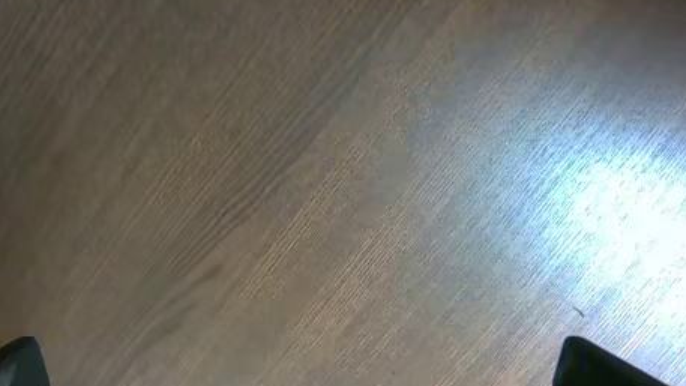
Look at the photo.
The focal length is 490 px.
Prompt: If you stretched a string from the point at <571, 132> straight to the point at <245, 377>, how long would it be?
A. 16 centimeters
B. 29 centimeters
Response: B.

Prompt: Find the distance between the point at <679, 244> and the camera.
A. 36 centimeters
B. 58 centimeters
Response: A.

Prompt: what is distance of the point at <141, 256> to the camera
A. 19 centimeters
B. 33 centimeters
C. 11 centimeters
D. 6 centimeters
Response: B.

